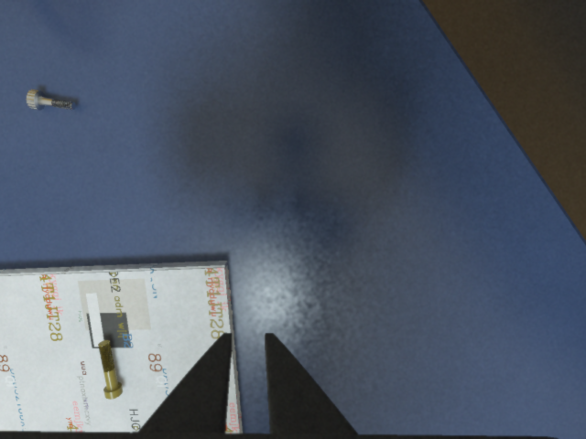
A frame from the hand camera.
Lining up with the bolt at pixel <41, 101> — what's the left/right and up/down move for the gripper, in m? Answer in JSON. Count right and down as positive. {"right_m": -0.101, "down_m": -0.080}
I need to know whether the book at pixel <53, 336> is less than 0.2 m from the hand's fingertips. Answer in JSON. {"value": true}
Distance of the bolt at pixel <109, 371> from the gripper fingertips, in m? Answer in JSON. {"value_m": 0.108}
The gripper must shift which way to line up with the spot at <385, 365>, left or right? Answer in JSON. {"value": "right"}
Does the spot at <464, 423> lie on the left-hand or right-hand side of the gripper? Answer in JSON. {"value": "right"}
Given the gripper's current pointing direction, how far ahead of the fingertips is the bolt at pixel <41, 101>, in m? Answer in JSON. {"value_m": 0.081}
